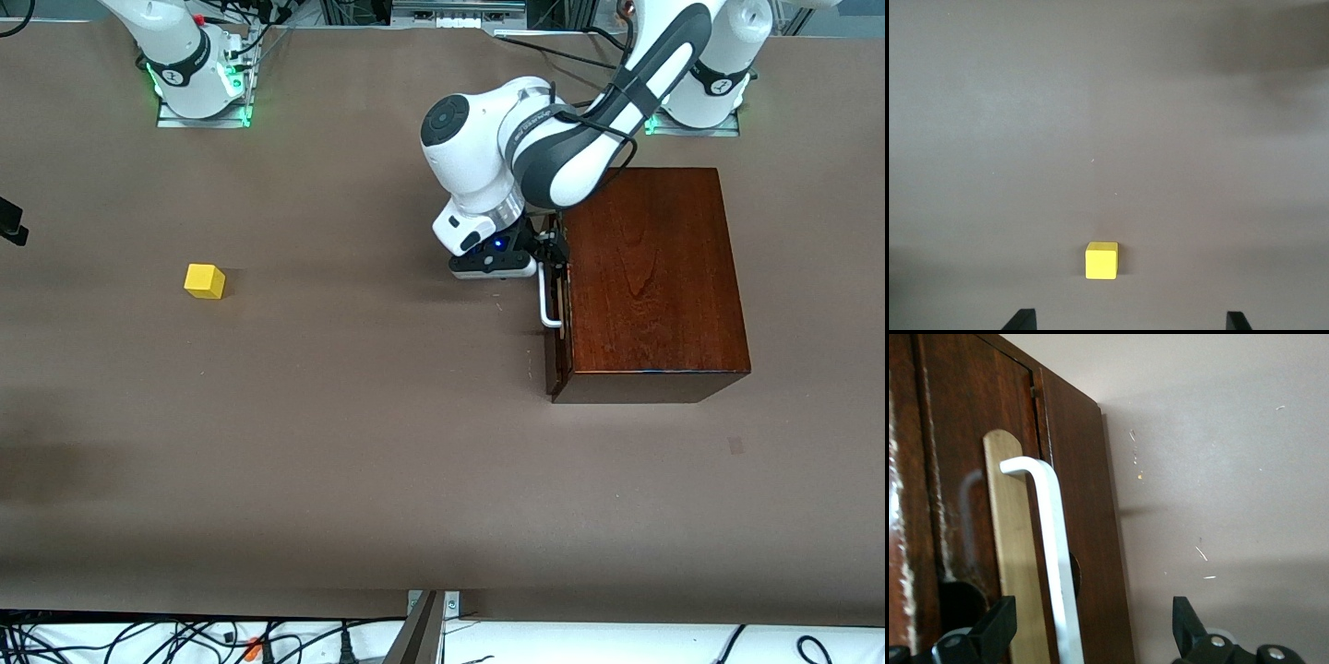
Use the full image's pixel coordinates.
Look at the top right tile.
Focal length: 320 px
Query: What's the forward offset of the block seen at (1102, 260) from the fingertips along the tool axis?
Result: Approximately 356 millimeters.
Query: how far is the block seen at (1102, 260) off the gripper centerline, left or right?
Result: About 73 millimeters left, I think.
